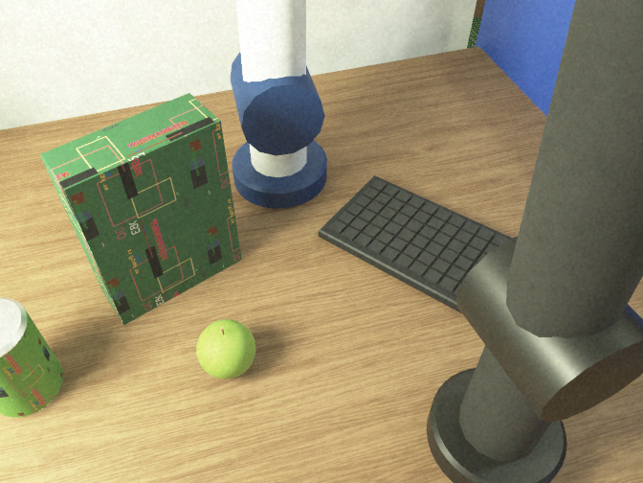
**Question:** What's the distance from my viewpoint to the box near (150, 203)? [millimetres] Reply in plain English.
**Answer:** As far as I can tell, the box near (150, 203) is 550 millimeters from the camera.

**Question:** Measure the straight-line distance from the box near (150, 203) to the point at (535, 446). [millimetres] Reply in plain English.
**Answer:** The estimated distance from the point at (535, 446) to the box near (150, 203) is 410 millimeters.

**Question:** Can you measure the can near (4, 356) to the point at (256, 25)? [millimetres] Reply in plain English.
**Answer:** Between the can near (4, 356) and the point at (256, 25), the distance is 407 millimeters.

**Question:** How far is the point at (580, 279) away from the point at (410, 277)? [millimetres] Reply in plain English.
**Answer:** The distance from the point at (580, 279) to the point at (410, 277) is 354 millimeters.

**Question:** Give the depth of the can near (4, 356) relative to the camera. [millimetres] Reply in plain English.
**Answer:** The distance between the lens and the can near (4, 356) is 486 millimeters.

